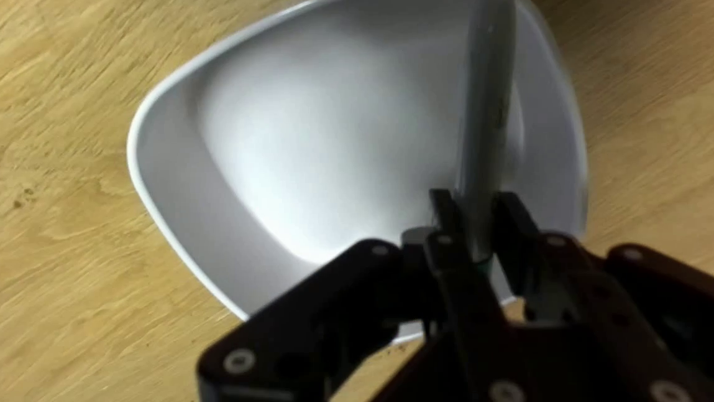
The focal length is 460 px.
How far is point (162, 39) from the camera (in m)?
0.21
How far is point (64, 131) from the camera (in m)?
0.23
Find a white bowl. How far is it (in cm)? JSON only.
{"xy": [294, 138], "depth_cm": 24.7}
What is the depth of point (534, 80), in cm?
20.5
